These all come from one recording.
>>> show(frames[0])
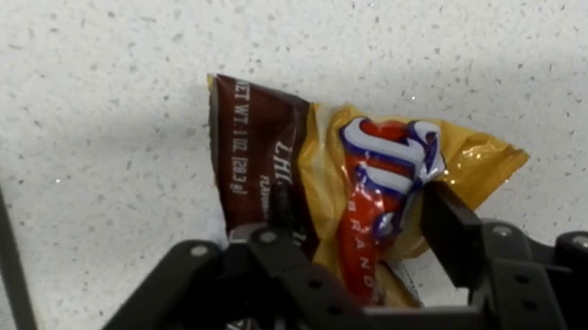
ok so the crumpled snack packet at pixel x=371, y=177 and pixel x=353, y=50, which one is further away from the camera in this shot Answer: pixel x=353, y=50
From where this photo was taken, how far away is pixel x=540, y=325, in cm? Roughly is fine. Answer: 8
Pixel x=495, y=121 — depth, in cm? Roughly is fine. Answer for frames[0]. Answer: 22
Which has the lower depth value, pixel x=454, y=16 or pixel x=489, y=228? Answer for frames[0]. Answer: pixel x=489, y=228
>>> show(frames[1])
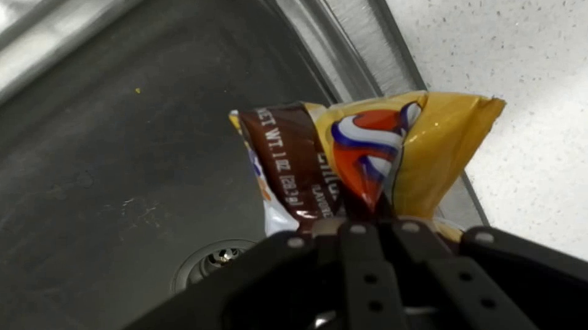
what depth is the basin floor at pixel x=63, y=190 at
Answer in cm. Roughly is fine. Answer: 37
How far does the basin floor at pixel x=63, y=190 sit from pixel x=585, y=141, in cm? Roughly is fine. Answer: 42
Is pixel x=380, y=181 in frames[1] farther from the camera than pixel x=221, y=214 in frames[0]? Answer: no
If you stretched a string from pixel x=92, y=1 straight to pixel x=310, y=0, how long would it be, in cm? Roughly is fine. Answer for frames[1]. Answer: 11
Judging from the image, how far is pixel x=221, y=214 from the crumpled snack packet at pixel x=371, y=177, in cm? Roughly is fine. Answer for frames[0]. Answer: 7
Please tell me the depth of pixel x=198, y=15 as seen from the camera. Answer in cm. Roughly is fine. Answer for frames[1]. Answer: 33
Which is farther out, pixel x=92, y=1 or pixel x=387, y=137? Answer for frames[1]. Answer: pixel x=92, y=1
